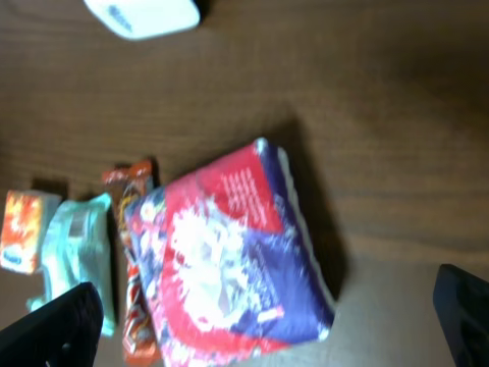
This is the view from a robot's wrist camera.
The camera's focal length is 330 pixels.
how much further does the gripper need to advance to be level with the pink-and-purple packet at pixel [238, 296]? 85 millimeters
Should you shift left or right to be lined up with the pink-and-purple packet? left
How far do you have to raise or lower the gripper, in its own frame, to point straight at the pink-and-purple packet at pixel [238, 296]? down: 78 millimeters
